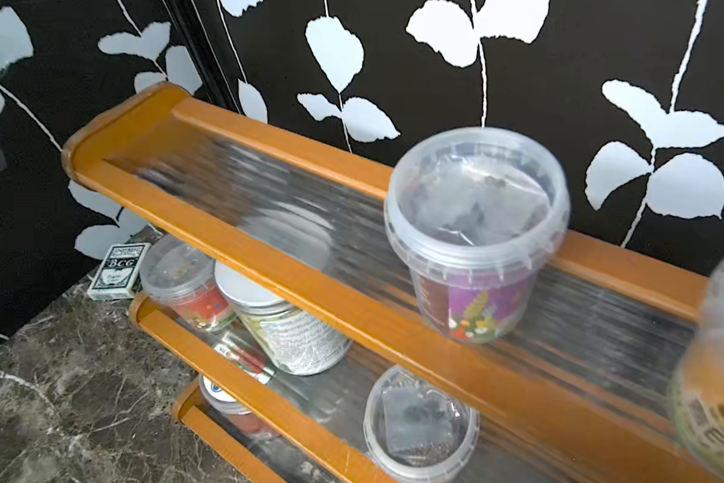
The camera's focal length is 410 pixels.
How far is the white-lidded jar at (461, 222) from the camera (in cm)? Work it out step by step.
Real size: about 6.4 cm
Edge pixels: (389, 184), (542, 266)
Apparent size = sqrt((542 - 389)^2 + (266 - 184)^2) = 174 px
Depth = focal length * real size / apparent size = 410 * 6.4 / 174 = 15.1 cm
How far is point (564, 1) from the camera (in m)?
0.386
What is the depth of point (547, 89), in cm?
45.1
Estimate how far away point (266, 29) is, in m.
0.623
